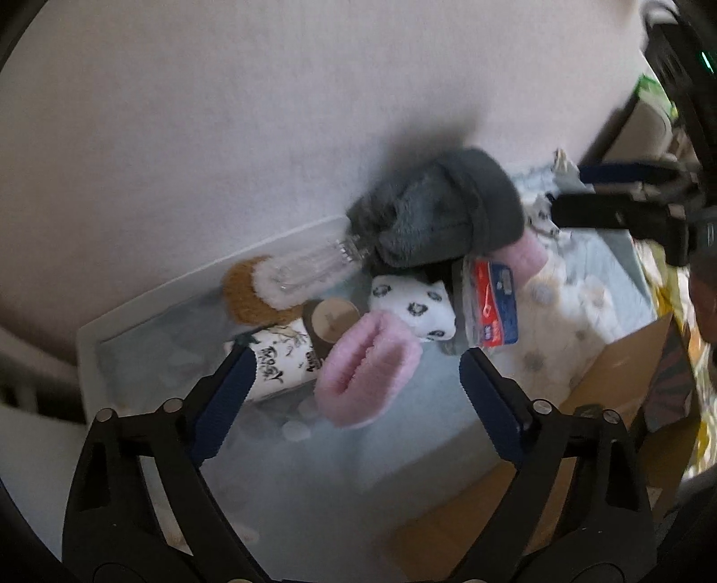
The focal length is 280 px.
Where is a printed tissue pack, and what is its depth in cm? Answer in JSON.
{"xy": [282, 363], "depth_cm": 16.7}
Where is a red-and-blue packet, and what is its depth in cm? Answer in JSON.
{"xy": [490, 305], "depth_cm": 17.9}
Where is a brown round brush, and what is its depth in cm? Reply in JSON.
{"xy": [251, 292], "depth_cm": 17.9}
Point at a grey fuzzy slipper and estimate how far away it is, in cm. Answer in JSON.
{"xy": [443, 210], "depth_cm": 17.3}
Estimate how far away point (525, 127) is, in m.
0.215
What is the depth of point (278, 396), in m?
0.175
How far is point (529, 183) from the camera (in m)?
0.297
